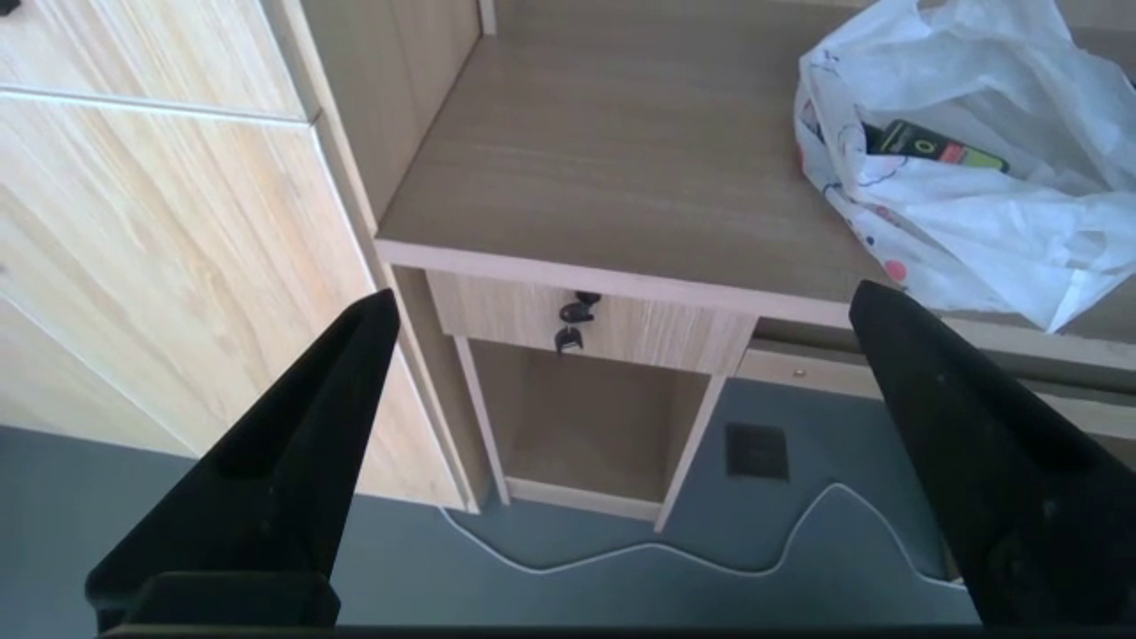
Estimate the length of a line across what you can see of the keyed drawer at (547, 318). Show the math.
Physical size ≈ 28.3 cm
Opposite edges: (435, 302), (744, 346)
Size in the image = √((744 − 435)² + (346 − 302)²) = 312 px
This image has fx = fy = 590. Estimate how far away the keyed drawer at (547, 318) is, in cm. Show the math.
Distance = focal length × physical size ÷ size in the image = 590 × 28.3 ÷ 312 = 53.5 cm
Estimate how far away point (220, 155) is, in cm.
41.6
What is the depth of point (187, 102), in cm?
38.4
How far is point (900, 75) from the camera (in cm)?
54.5
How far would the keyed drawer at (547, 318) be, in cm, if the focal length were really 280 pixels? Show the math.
Distance = focal length × physical size ÷ size in the image = 280 × 28.3 ÷ 312 = 25.4 cm
